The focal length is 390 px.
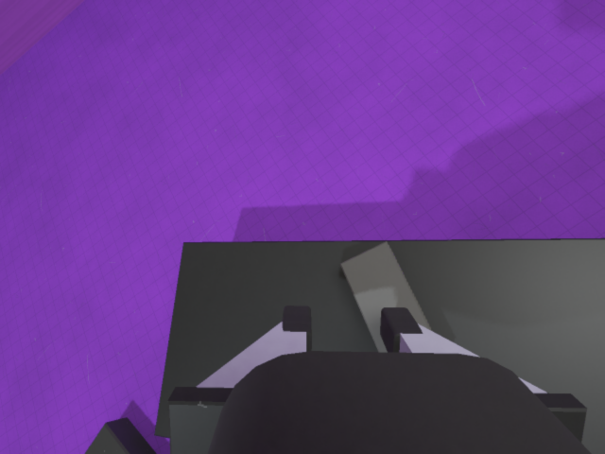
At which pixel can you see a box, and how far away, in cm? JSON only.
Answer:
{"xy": [452, 282], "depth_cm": 16.2}

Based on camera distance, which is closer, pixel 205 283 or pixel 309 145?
pixel 205 283

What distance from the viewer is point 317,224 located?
9.55 inches

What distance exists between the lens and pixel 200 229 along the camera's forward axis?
0.272 metres

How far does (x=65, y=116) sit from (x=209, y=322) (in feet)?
0.905

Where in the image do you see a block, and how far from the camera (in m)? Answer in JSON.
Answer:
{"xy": [380, 288], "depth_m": 0.159}

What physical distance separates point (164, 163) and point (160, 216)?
4.3cm

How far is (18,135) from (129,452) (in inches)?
12.34

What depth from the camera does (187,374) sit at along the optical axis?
0.630 ft

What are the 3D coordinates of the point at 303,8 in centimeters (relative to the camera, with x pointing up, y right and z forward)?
(16.4, 0.1, 29.2)

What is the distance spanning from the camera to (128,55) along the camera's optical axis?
34.8cm

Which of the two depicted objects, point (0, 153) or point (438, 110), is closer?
point (438, 110)

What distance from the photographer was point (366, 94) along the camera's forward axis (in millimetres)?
255

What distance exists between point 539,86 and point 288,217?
0.162 m

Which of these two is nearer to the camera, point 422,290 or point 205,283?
point 422,290

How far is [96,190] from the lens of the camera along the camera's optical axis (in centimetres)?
31.7

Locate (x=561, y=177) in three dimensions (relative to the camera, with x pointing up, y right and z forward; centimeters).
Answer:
(2.6, 13.5, 20.3)

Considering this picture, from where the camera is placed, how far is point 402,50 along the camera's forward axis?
10.02 inches

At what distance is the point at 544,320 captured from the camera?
0.484 feet
